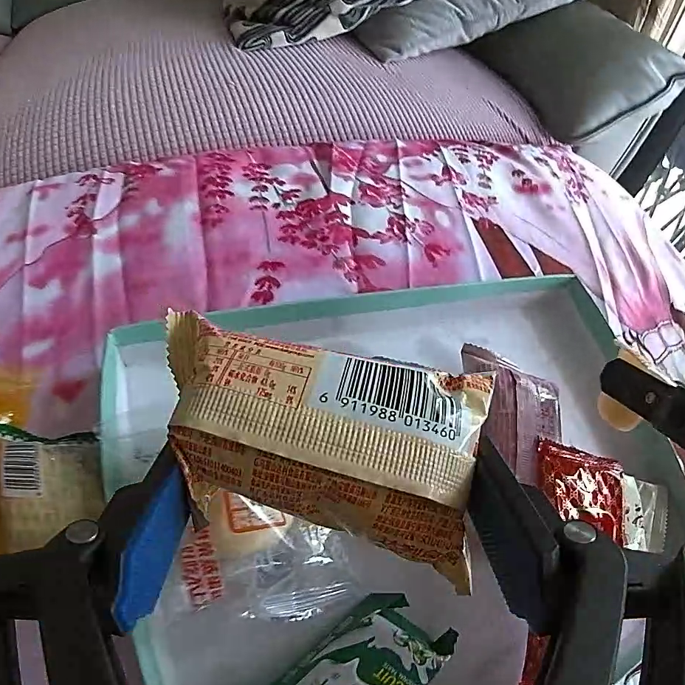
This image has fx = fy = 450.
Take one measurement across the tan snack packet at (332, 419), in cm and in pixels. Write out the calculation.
Actual size: about 4.2 cm
Endpoints: (293, 515), (358, 357)
Size in the image = sqrt((358 - 293)^2 + (515 - 357)^2) = 171 px
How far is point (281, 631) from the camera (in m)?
0.154
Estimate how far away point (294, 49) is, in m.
0.424
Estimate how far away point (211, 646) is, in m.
0.145
